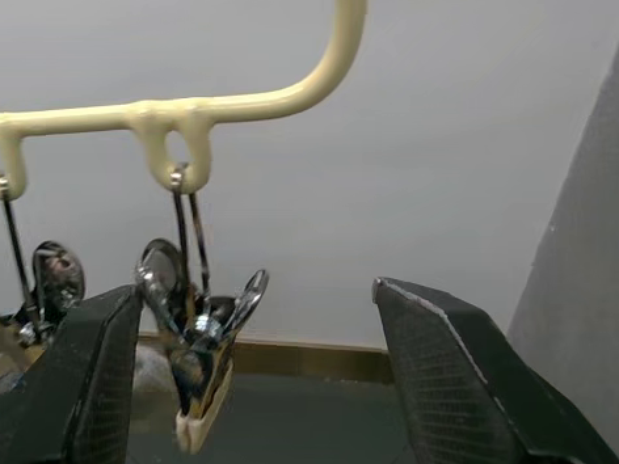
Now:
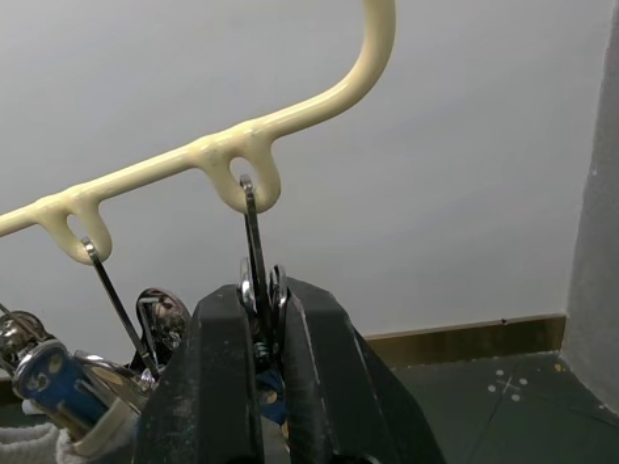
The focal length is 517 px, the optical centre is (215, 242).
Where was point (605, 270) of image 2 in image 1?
[541, 324]
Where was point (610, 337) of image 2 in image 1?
hidden
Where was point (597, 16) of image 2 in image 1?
[587, 80]
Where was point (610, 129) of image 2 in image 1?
[575, 191]
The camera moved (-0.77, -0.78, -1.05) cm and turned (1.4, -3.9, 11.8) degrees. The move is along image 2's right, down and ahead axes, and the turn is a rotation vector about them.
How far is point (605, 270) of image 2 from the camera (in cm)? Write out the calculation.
In image 1: (541, 324)
Lens distortion: small
Corrected for the turn = (541, 324) rotated by (-1.4, 3.9, -11.8) degrees = (605, 265)
Disparity in y = 265 - 270 = -5 px, too small to triangulate
Estimated depth ~ 83.0 cm
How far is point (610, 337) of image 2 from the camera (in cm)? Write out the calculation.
In image 1: hidden, so can't triangulate
Estimated depth ~ 86.1 cm
